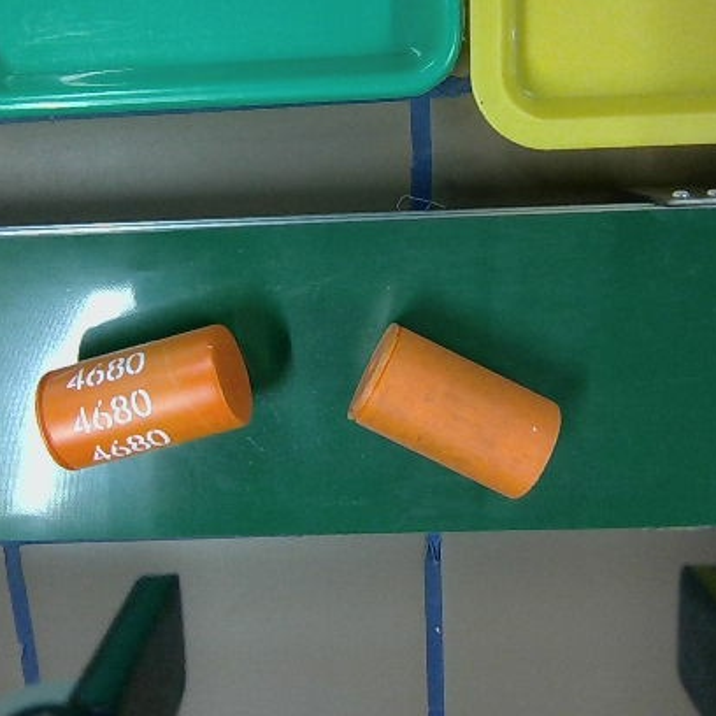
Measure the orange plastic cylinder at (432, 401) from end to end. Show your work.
Actual size ≈ 8.3 cm
Opposite edges: (367, 369), (548, 458)
Apparent size = sqrt((548 - 367)^2 + (458 - 369)^2) = 202 px
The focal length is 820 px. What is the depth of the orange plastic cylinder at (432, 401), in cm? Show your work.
Distance = focal length * actual size / apparent size = 820 * 8.3 / 202 = 33.7 cm
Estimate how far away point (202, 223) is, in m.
0.358
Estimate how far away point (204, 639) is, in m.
0.484
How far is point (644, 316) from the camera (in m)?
0.360
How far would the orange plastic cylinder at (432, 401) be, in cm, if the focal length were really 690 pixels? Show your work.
Distance = focal length * actual size / apparent size = 690 * 8.3 / 202 = 28.4 cm
